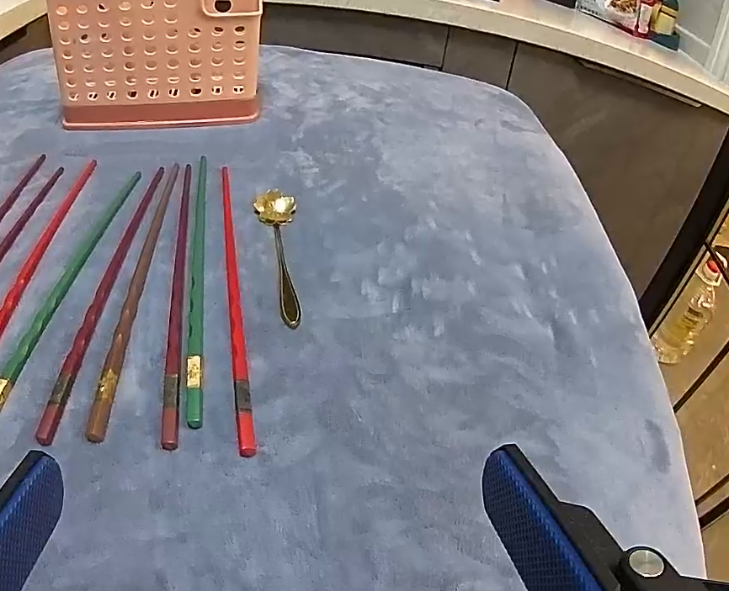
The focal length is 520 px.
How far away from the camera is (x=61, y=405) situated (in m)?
0.220

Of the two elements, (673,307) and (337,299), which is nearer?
(337,299)

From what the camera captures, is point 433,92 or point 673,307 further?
point 673,307

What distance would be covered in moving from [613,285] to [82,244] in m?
0.378

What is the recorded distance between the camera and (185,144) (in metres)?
0.409

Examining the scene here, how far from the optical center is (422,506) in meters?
0.225

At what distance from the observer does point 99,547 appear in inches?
7.10

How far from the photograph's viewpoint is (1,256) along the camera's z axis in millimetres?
282

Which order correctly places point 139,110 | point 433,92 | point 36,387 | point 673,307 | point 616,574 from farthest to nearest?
point 673,307, point 433,92, point 139,110, point 36,387, point 616,574

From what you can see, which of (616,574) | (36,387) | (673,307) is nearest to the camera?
(616,574)

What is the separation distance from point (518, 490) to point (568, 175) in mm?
443

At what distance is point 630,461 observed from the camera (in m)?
0.261

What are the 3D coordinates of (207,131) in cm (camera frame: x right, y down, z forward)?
(-13.4, -14.6, 42.9)

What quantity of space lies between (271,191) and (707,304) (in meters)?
1.393

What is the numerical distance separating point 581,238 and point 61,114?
0.491 m

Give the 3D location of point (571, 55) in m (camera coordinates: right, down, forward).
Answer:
(0.374, -0.411, 0.791)

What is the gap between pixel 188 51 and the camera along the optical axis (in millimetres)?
386

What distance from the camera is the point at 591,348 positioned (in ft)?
1.036

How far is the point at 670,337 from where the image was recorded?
132.0 cm

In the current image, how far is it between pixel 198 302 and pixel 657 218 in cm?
106.8

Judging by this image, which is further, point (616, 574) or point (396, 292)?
point (396, 292)

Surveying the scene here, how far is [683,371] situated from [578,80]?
0.956m

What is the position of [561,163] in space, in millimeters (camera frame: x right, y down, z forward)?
(203, -132, 493)
